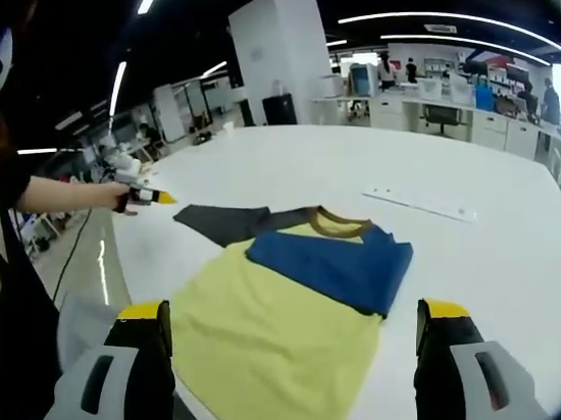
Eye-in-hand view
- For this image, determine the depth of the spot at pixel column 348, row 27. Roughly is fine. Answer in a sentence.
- The estimated depth of the spot at pixel column 348, row 27 from the camera is 408 centimetres.
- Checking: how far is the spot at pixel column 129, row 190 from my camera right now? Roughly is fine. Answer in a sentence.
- Looking through the camera, the spot at pixel column 129, row 190 is about 44 centimetres away.
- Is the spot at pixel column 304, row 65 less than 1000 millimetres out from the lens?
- Nope
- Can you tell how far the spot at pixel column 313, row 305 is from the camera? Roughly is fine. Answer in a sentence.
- The spot at pixel column 313, row 305 is at a depth of 30 centimetres.
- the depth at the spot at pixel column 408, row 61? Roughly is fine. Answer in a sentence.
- The spot at pixel column 408, row 61 lies at roughly 460 centimetres from the camera.
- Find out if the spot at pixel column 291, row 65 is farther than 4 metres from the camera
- Nope
